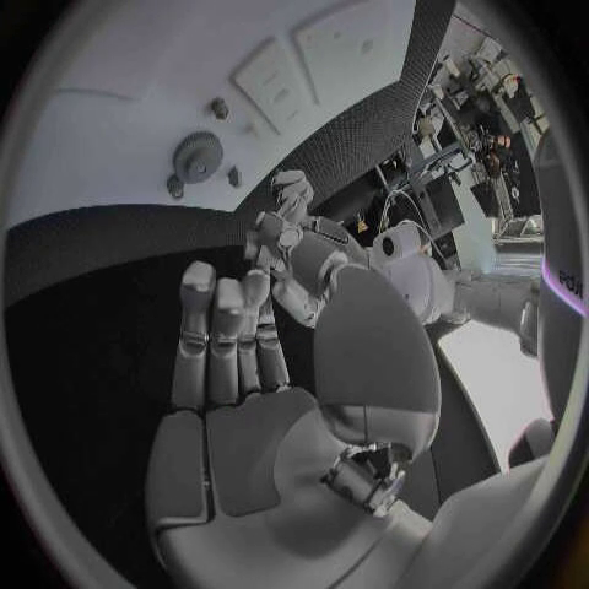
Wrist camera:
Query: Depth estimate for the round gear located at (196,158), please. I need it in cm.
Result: 14.1
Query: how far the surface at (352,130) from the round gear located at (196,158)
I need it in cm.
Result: 30.4
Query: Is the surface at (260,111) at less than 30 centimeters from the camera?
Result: Yes
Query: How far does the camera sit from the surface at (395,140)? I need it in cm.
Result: 36.7
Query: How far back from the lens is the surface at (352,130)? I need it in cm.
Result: 26.5
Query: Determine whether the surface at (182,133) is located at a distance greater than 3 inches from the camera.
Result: Yes
